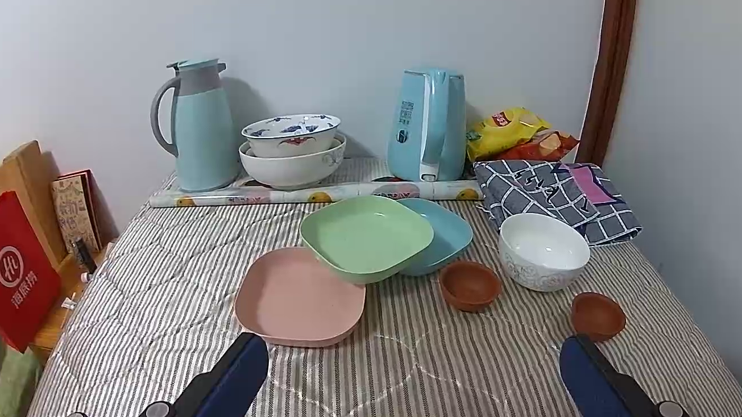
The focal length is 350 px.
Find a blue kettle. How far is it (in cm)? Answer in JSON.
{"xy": [428, 124], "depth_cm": 51.2}
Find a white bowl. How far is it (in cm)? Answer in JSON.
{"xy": [542, 245], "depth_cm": 46.6}
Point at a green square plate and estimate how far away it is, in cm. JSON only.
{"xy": [365, 237], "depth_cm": 43.9}
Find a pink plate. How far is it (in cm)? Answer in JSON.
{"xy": [293, 301], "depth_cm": 38.0}
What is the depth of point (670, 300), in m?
0.427
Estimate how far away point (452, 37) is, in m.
0.618
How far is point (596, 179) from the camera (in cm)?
58.4
